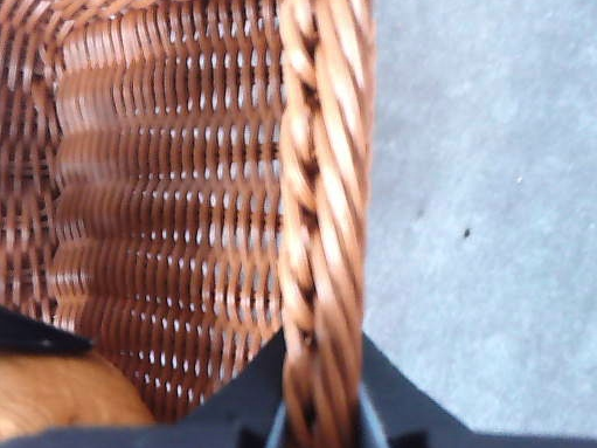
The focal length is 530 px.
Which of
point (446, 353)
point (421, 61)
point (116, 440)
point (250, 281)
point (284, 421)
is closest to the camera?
point (116, 440)

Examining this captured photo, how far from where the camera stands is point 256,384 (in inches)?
3.68

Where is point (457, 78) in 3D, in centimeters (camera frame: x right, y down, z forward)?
(7.8, -7.1, 25.5)

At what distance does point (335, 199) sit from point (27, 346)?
0.473 ft

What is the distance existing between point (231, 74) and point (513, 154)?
13.2 centimetres

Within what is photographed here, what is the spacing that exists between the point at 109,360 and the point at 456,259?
0.519ft

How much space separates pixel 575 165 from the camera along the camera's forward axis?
0.226 m

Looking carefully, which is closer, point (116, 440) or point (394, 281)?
point (116, 440)

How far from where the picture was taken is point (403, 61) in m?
0.269

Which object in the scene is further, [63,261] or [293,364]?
[63,261]

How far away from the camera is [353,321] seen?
3.53 inches

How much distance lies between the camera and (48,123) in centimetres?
25.4

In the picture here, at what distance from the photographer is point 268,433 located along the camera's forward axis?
0.240ft

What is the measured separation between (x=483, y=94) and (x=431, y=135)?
0.030 meters

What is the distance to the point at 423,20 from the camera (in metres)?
0.267

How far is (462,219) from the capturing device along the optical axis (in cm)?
24.5

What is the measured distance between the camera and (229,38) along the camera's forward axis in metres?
0.200

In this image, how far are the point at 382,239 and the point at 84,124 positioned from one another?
0.148m

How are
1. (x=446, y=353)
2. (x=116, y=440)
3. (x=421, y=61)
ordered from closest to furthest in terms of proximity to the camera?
(x=116, y=440) < (x=446, y=353) < (x=421, y=61)

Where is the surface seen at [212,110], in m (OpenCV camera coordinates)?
(-0.033, -0.043, 0.204)

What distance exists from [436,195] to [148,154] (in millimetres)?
133

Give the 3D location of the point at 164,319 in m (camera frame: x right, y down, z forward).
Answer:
(-0.052, 0.037, 0.208)

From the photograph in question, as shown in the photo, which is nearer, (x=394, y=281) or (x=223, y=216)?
(x=223, y=216)
